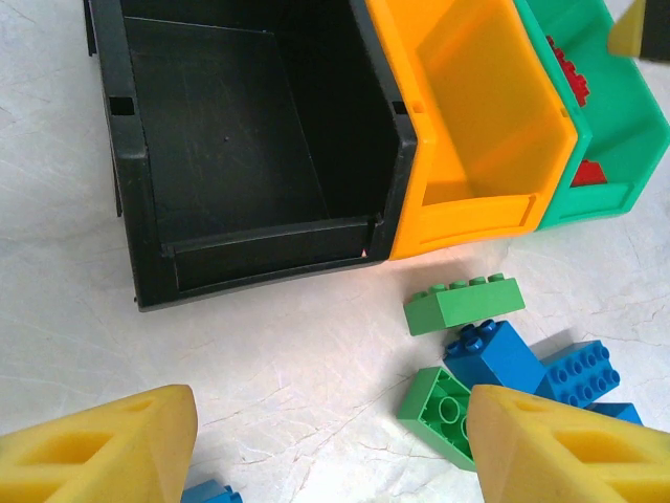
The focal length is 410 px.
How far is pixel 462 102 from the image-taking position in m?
0.295

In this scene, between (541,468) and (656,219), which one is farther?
(656,219)

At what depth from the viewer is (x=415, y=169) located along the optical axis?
187mm

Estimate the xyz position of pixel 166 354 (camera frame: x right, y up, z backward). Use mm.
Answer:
(-73, -46, -184)

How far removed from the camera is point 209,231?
0.208 meters

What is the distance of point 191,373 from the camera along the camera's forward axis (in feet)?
0.610

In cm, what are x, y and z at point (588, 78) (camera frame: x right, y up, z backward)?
(21.1, 14.2, -33.0)

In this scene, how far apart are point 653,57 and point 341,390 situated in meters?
0.251

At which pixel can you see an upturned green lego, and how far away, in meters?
(440, 402), 0.209 meters

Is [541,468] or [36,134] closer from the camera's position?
[541,468]

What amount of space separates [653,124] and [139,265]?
0.356m

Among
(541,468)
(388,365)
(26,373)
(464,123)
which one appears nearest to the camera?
(541,468)

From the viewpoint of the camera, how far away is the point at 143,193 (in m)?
0.134

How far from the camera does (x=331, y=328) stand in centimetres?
22.2

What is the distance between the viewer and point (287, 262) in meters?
0.184

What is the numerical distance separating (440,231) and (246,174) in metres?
0.110

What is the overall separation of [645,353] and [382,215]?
0.935 feet

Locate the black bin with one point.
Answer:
[242,137]

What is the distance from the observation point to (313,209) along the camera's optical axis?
0.774 ft
